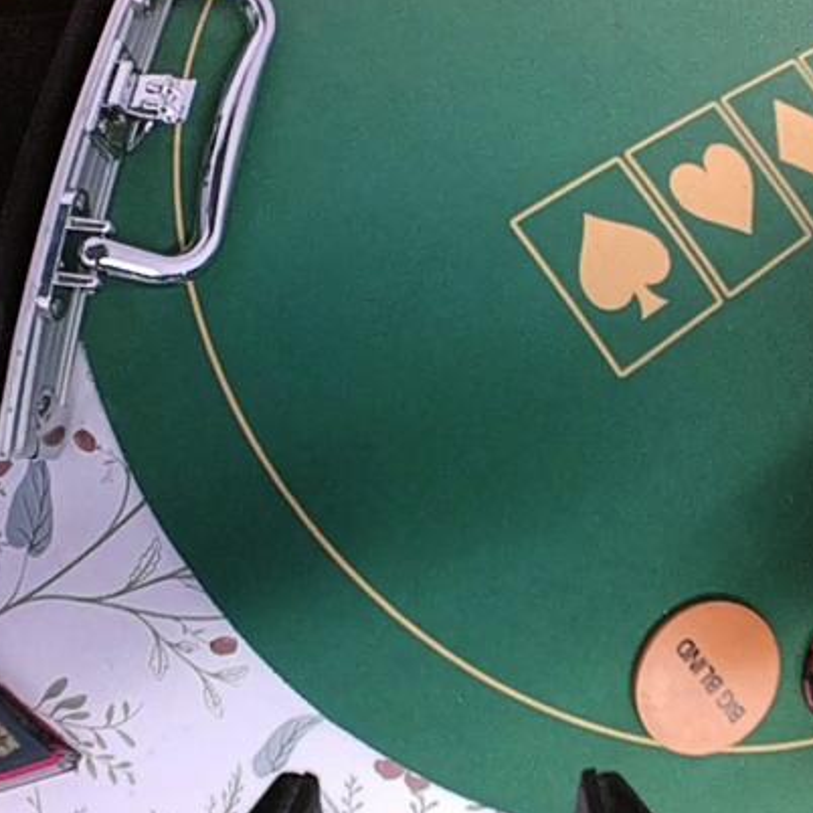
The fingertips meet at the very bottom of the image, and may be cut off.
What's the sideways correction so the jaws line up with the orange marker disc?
Right: 0.078 m

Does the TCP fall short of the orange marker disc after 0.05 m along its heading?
Yes

